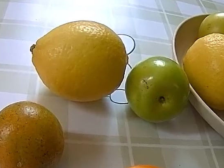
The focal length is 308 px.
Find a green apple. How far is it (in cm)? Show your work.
Position in the image: (157, 89)
Endpoints: (146, 58), (167, 120)
Size in the image = √((167 − 146)² + (120 − 58)²) = 65 px
True size ≈ 4.4 cm
Distance = focal length × true size ÷ size in the image = 308 × 4.4 ÷ 65 = 20.8 cm
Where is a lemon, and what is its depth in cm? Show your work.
Position in the image: (80, 61)
Endpoints: (41, 81), (122, 41)
Size in the image = √((122 − 41)² + (81 − 41)²) = 90 px
True size ≈ 5.7 cm
Distance = focal length × true size ÷ size in the image = 308 × 5.7 ÷ 90 = 19.5 cm
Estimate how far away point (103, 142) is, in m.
0.20
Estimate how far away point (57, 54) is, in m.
0.18
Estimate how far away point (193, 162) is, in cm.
21.3
